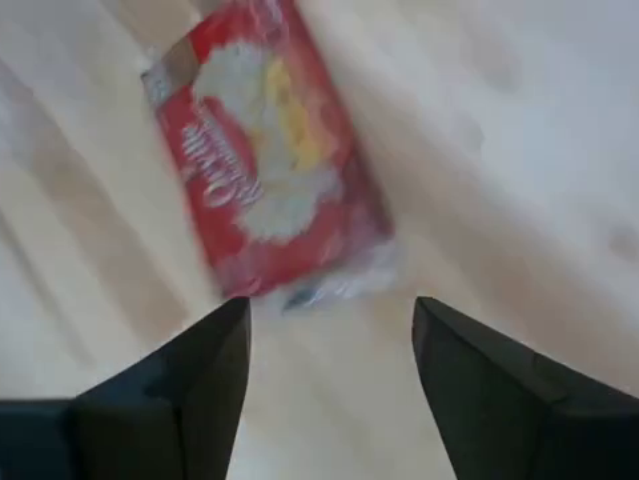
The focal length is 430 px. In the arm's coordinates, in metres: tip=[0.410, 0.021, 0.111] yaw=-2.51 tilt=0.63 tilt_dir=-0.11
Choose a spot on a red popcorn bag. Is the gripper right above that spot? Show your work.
Red popcorn bag: at (293, 226)
Where the gripper would land: (426, 290)
Error right in the image ≈ -0.065 m
Error up in the image ≈ 0.033 m
Image right, in the arm's axes = (cos(yaw), sin(yaw)) = (cos(-2.51), sin(-2.51)) = (-0.807, -0.590)
Image up, in the arm's axes = (-sin(yaw), cos(yaw)) = (0.590, -0.807)
Move = error right × image right + error up × image up = -0.065 × (-0.807, -0.590) + 0.033 × (0.590, -0.807) = (0.072, 0.012) m
New position = tip + move = (0.410, 0.021) + (0.072, 0.012) = (0.482, 0.033) m
Distance to move = √(0.072² + 0.012²) = 0.073 m
Lined up (within 0.02 m)? 0.073 ≥ 0.02, so no
